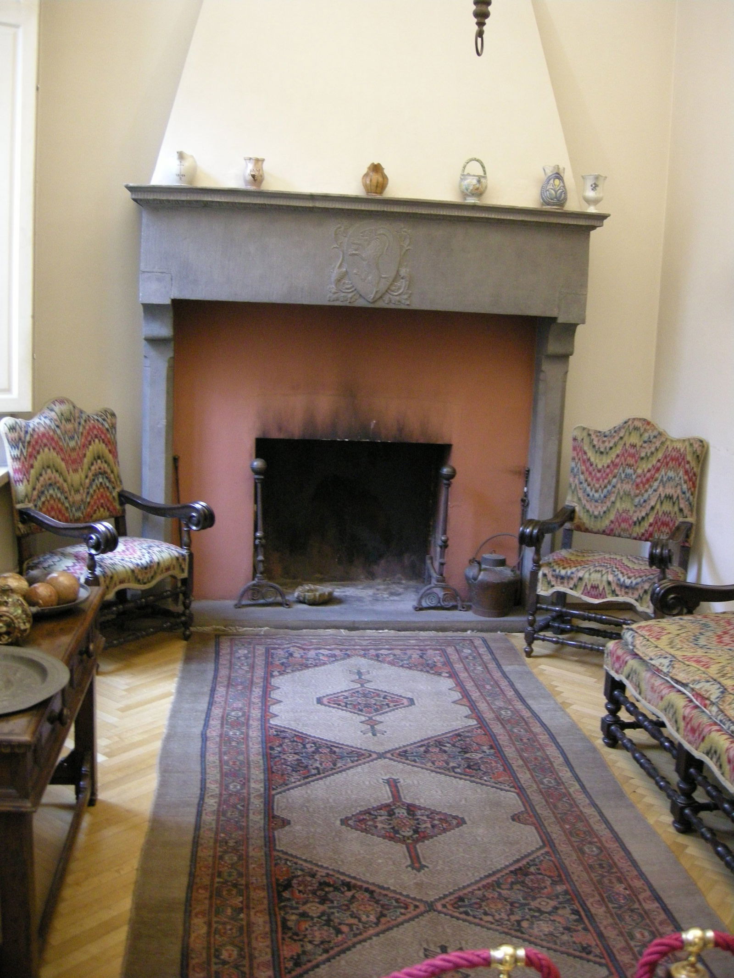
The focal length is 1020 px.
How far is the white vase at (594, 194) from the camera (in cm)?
497.5
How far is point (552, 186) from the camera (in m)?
4.877
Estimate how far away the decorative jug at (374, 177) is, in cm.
483.4
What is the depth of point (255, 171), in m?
4.714
